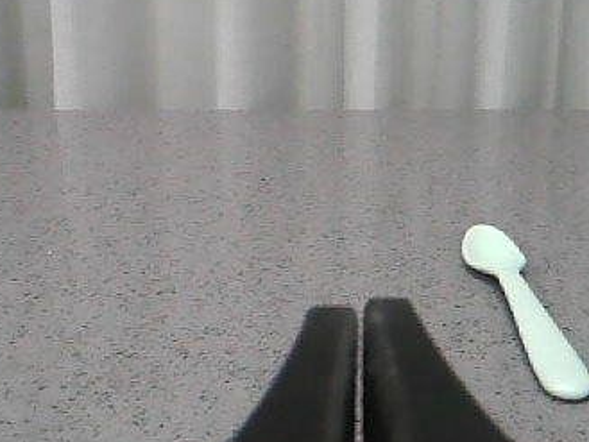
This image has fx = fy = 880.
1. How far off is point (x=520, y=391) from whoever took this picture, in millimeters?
373 mm
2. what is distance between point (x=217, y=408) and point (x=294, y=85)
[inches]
20.3 in
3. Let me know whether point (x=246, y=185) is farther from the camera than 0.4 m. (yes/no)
yes
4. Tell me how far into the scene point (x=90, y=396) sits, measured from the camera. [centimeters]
37.6 cm
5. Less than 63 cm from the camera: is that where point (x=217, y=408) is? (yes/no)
yes
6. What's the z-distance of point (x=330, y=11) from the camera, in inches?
31.9 in
